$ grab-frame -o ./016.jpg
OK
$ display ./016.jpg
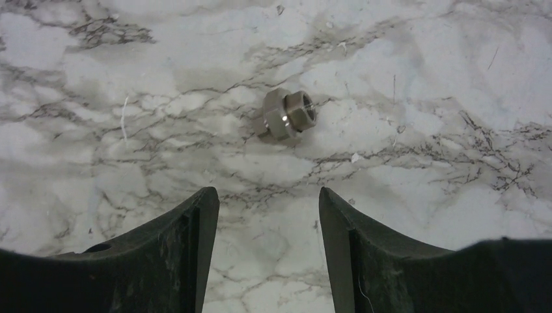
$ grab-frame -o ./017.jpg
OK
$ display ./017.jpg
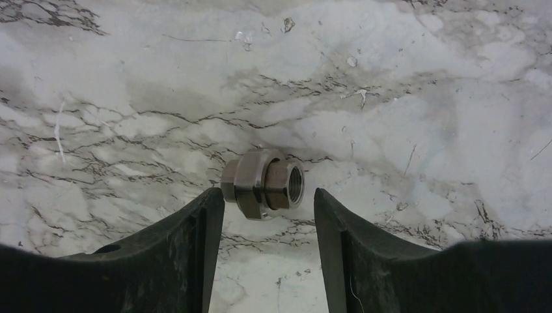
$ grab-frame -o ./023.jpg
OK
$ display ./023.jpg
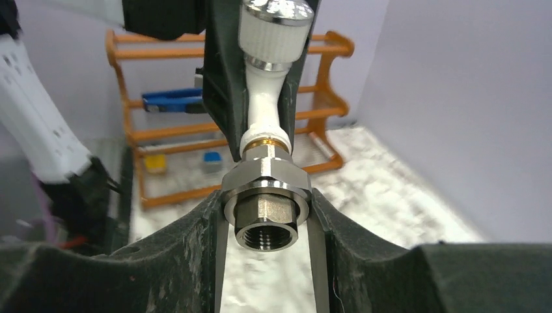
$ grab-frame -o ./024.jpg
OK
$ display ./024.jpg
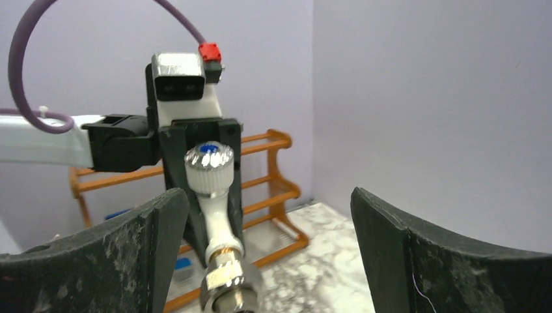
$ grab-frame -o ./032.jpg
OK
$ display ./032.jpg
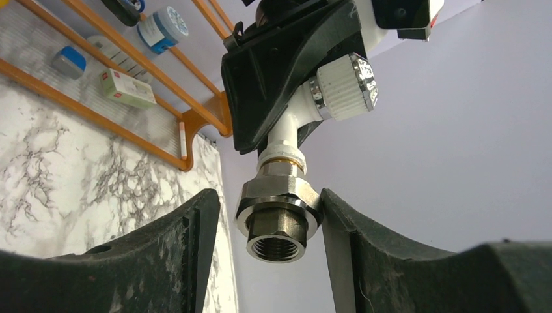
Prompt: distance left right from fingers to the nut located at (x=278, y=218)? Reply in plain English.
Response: From here, 0.6 cm to the right.

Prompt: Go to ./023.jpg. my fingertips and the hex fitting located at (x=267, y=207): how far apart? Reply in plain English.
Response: The fingertips are 3.8 cm from the hex fitting located at (x=267, y=207).

